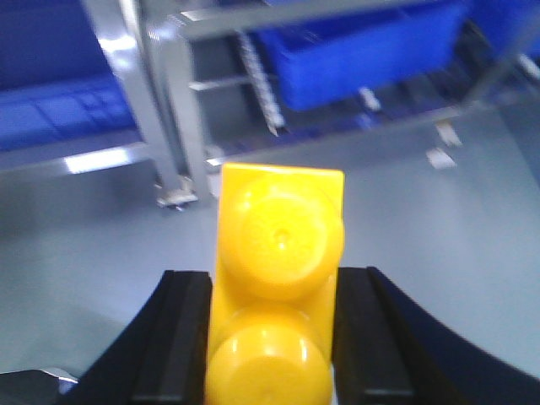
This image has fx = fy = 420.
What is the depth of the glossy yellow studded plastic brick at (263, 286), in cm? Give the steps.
Real size ≈ 3.0 cm
Opposite edges: (214, 282), (335, 292)
Size in the image = √((335 - 214)² + (292 - 282)²) = 121 px
Depth = focal length · real size / size in the image = 420 · 3.0 / 121 = 10.4 cm
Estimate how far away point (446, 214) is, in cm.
120.4
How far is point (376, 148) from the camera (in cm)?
126.7
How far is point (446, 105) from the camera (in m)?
1.01
